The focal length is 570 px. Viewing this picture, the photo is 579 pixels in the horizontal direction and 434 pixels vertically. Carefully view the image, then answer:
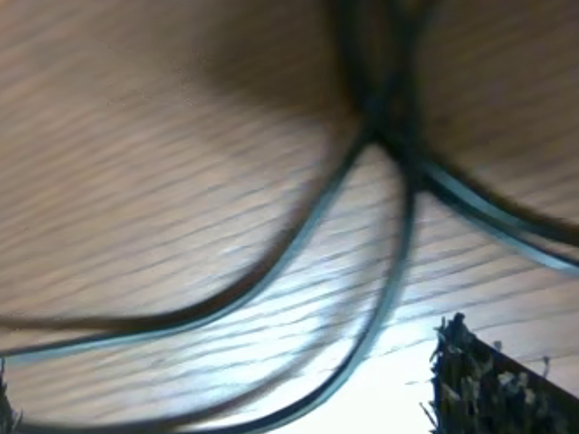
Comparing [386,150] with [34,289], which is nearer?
[386,150]

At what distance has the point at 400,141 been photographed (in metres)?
0.17

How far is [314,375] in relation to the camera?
0.590 feet

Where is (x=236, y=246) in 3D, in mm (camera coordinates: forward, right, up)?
(176, -17, -9)

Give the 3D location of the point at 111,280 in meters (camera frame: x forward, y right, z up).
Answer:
(0.183, -0.059, -0.021)

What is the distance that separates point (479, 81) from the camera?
0.16 meters

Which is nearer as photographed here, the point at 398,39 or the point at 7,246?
the point at 398,39

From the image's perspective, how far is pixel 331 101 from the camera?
0.542 feet

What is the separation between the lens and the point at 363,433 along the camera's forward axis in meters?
0.18

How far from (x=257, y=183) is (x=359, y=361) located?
0.201 ft

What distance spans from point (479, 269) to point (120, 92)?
0.386 feet

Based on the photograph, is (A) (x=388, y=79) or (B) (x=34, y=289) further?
(B) (x=34, y=289)

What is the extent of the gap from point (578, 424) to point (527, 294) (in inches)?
3.97

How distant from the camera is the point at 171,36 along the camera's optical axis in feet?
0.55

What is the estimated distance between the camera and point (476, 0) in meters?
0.16

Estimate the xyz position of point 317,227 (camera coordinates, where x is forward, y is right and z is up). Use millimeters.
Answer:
(172, 8, -3)

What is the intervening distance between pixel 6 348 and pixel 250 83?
0.416 ft

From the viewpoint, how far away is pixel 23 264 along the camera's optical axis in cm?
18.6

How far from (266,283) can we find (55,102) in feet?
0.29

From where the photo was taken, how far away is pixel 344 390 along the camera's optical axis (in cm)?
18.0
